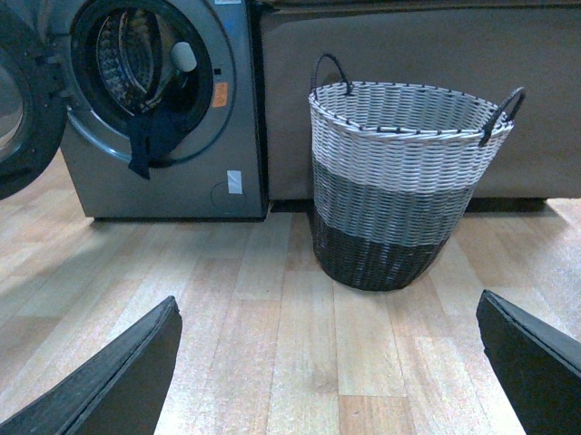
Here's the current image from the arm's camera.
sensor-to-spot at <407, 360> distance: 73.4 centimetres
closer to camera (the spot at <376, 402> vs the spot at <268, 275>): the spot at <376, 402>
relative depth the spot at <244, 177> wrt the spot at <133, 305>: 17.3 centimetres
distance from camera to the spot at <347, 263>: 87.8 centimetres
